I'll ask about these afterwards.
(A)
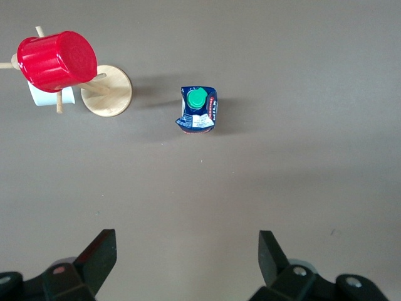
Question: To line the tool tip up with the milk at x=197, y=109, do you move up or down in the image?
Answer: up

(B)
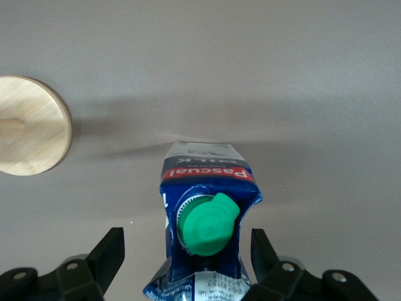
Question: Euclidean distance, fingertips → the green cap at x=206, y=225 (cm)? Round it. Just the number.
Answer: 4

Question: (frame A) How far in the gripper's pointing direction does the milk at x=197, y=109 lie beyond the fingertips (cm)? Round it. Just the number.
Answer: 26

